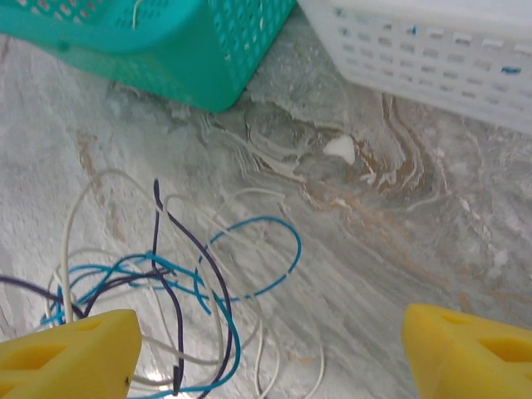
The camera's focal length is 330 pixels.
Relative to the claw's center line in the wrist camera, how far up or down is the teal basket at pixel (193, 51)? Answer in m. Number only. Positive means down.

-0.070

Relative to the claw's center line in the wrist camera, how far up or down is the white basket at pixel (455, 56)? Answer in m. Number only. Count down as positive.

-0.069

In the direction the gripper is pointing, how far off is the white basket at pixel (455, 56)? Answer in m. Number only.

0.078

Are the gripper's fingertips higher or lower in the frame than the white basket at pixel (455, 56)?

lower

